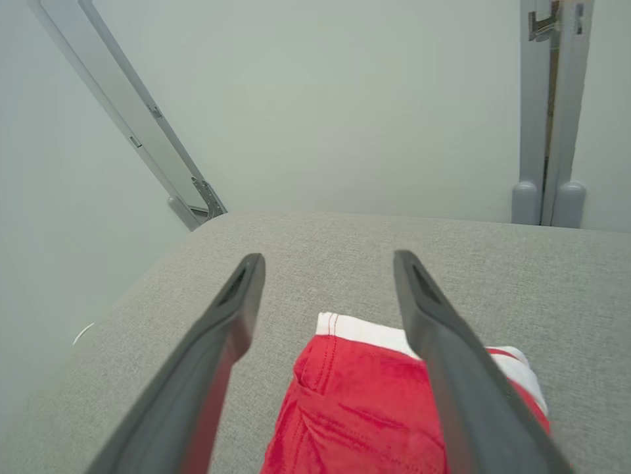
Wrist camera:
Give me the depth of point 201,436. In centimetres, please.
6 cm

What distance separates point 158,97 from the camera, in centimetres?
97 cm

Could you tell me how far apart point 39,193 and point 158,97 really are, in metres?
0.42 m

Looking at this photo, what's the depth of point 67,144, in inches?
34 in

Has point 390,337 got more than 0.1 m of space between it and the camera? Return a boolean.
true

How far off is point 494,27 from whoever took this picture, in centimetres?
44 cm

